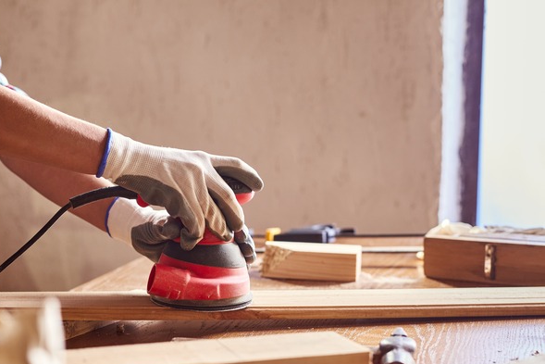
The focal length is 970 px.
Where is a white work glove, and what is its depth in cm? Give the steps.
Position in the image: (180, 183)
Endpoints: (105, 152), (243, 215)
Apparent span = √((243 − 105)² + (215 − 152)²) = 152 px
Real span ≈ 18.1 cm
Depth = focal length × real span ÷ apparent span = 970 × 18.1 ÷ 152 = 115.5 cm
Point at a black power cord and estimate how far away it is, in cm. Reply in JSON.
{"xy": [48, 225], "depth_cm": 119.3}
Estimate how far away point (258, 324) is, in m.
1.138
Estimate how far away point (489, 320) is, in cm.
113.6
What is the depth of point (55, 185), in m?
1.432
